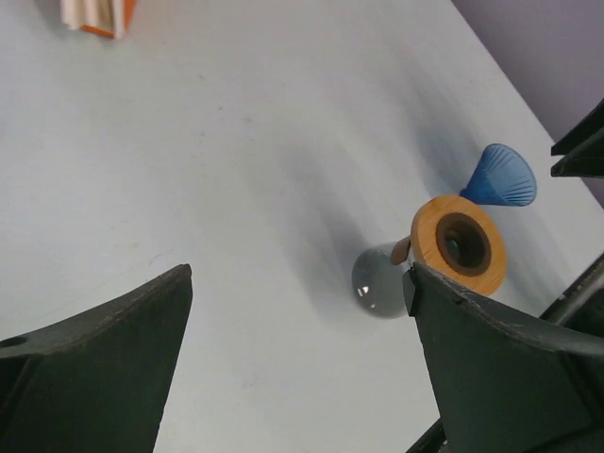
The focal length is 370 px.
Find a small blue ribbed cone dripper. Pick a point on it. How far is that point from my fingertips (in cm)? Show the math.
Where the fingertips would meet: pixel (300, 273), depth ≈ 14.9 cm
Small blue ribbed cone dripper: pixel (502, 181), depth ≈ 52.9 cm
Forward = object depth - fingertip depth = 52.9 - 14.9 = 38.0 cm
Right of the fingertips ≈ 28.7 cm
Down from the fingertips ≈ -8.7 cm
Total distance = √(forward² + right² + down²) = √(38.0² + 28.7² + (-8.7)²) = 48.4 cm
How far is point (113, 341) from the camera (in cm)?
8.8
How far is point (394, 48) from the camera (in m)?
0.632
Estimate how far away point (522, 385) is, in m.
0.074
